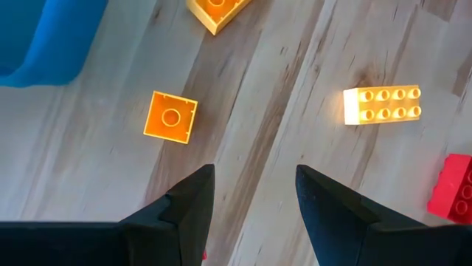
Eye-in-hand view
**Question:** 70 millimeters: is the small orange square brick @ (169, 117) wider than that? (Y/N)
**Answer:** N

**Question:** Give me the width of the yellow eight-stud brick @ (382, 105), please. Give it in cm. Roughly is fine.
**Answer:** Approx. 3 centimeters

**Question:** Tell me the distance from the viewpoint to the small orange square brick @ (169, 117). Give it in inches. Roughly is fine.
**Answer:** Approx. 7 inches

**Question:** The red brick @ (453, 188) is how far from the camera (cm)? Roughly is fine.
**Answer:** Approx. 23 centimeters

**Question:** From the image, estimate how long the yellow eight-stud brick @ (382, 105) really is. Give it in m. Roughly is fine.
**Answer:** Approx. 0.07 meters

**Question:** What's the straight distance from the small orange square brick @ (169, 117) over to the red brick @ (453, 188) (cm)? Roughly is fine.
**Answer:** Approx. 27 centimeters

